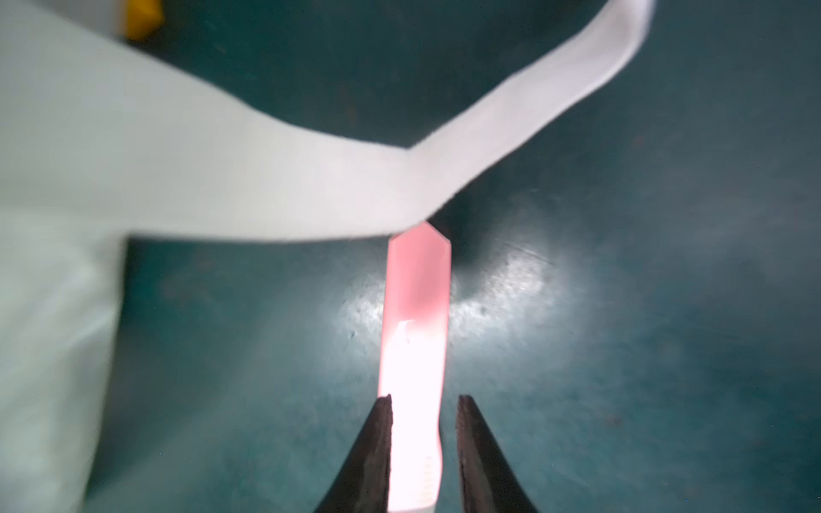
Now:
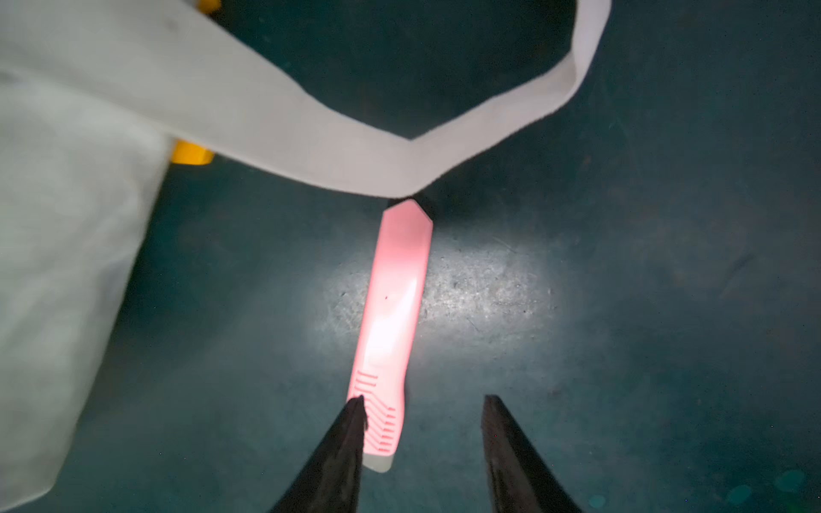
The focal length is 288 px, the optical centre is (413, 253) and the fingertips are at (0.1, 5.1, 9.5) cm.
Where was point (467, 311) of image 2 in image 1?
[501, 339]
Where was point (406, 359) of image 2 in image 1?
[437, 401]
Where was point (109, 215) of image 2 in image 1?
[53, 294]
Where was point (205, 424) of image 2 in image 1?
[224, 484]
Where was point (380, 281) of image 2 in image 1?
[394, 318]
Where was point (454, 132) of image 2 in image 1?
[466, 130]
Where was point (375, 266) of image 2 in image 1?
[386, 302]
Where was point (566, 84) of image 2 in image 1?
[618, 41]
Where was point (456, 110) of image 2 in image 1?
[464, 102]
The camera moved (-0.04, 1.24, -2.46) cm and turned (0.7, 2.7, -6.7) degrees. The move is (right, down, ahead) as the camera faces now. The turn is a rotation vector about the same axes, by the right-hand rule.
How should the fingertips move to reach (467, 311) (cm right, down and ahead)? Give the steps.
Match in image 1: (501, 339)
Lens distortion: small
With the camera's turn undone = (501, 339) rotated by (-0.7, -2.7, 6.7) degrees = (476, 351)
Shift in y = 351 - 311 = 40 px
Pixels from centre = 351 - 253 = 98 px
Depth = (focal length × move down - pixels from centre × move ahead) / shift = (288 × 1.24 - 98 × (-2.46)) / 40 = (357.12 - (-241.08)) / 40 = 598.2 / 40 = 15.0 cm
Right of the camera ≈ 2.8 cm
Down from the camera ≈ 2.8 cm
From the fingertips = (right, down, depth) - fingertips = (2.8, 2.8, 15.0) - (0.1, 5.1, 9.5) = (2.7, -2.3, 5.5) cm
Is that point where the fingertips would close? no
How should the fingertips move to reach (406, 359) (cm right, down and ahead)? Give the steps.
Match in image 1: (437, 401)
Lens distortion: small
With the camera's turn undone = (437, 401) rotated by (-0.7, -2.7, 6.7) degrees = (406, 406)
Shift in y = 406 - 359 = 47 px
Pixels from centre = 406 - 253 = 153 px
Depth = (focal length × move down - pixels from centre × move ahead) / shift = (288 × 1.24 - 153 × (-2.46)) / 47 = (357.12 - (-376.38)) / 47 = 733.5 / 47 = 15.6 cm
Right of the camera ≈ -0.4 cm
Down from the camera ≈ 5.4 cm
From the fingertips = (right, down, depth) - fingertips = (-0.4, 5.4, 15.6) - (0.1, 5.1, 9.5) = (-0.5, 0.3, 6.1) cm
Is that point where the fingertips would close? no
